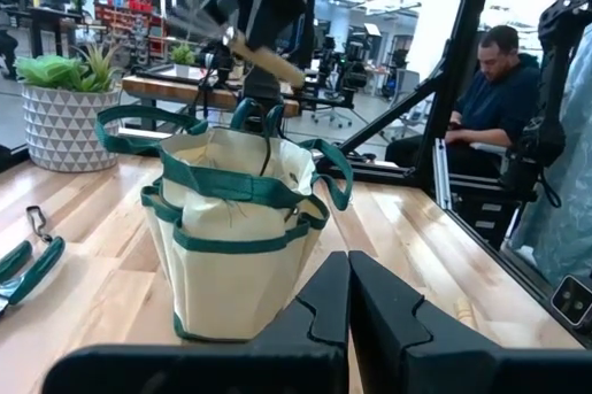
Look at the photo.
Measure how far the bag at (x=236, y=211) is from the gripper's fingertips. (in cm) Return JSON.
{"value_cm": 16.5}

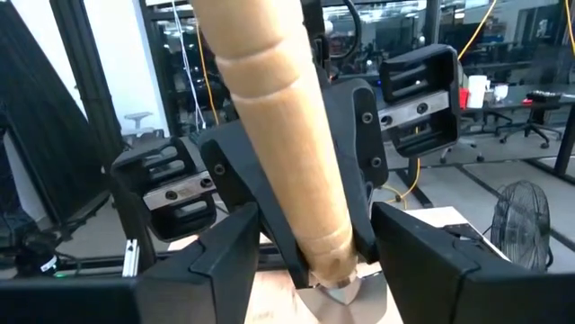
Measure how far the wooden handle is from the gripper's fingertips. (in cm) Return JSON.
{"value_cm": 7.7}

